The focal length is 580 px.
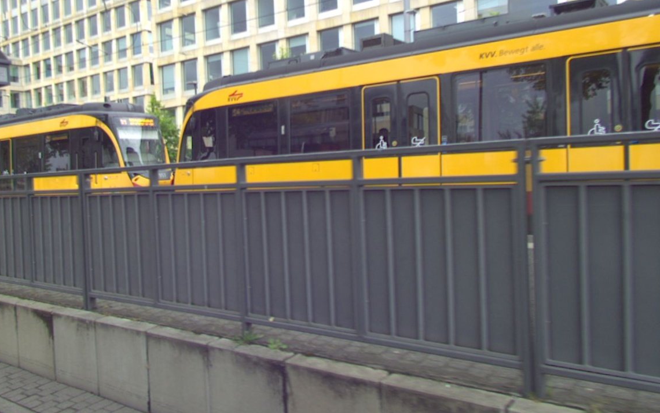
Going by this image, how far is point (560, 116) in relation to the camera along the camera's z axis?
967 centimetres

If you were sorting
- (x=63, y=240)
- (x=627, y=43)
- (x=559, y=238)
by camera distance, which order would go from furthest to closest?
(x=627, y=43) → (x=63, y=240) → (x=559, y=238)

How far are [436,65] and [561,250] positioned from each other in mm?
8792

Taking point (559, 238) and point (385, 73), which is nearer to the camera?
point (559, 238)

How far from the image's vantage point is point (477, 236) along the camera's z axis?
2403mm

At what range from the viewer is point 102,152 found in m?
16.0

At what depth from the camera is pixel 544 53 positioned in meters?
9.73

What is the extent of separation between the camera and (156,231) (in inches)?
132

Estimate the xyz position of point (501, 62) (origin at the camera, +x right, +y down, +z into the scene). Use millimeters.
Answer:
(2775, -2322, 10049)

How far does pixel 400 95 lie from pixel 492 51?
1710 mm

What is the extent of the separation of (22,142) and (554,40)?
16.5m

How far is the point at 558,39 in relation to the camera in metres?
9.65

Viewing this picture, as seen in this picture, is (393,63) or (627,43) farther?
(393,63)

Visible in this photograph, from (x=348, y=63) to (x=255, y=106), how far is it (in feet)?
7.94

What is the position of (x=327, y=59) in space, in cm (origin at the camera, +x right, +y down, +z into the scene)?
(-6, -296, 1203)

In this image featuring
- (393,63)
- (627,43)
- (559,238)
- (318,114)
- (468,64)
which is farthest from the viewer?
(318,114)

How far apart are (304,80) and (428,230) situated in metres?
9.95

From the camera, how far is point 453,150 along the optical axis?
1053 cm

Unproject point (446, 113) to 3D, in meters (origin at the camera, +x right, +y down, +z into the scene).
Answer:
(2.00, -1.61, 10.63)

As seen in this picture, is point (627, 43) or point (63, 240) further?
point (627, 43)

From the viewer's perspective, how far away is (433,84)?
10.6 meters

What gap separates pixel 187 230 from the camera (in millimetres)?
3222

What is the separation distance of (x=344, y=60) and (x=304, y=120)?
3379 millimetres
